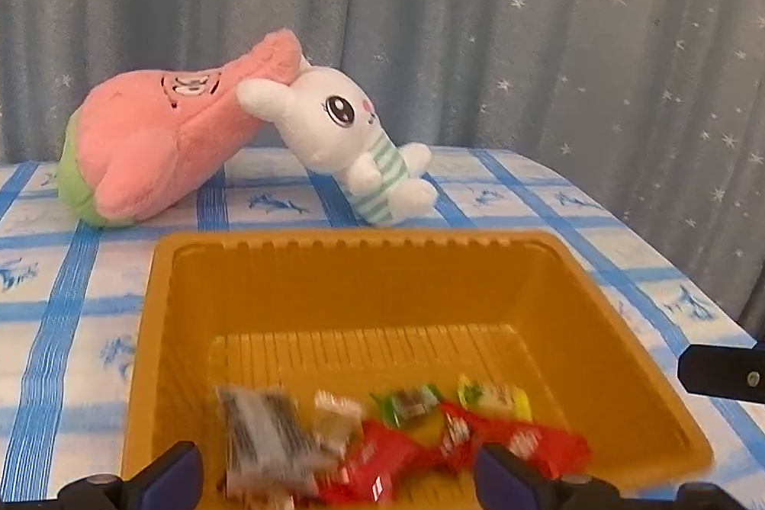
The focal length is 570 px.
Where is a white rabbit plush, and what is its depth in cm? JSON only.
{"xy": [323, 114], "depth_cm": 43.4}
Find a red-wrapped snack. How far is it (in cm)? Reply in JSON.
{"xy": [365, 479], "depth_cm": 25.4}
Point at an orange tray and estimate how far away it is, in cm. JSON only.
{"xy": [353, 314], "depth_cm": 37.3}
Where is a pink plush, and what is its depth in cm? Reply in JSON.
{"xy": [149, 135], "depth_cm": 42.0}
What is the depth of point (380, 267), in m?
0.363
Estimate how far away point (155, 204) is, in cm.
43.8
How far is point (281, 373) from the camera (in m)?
0.343
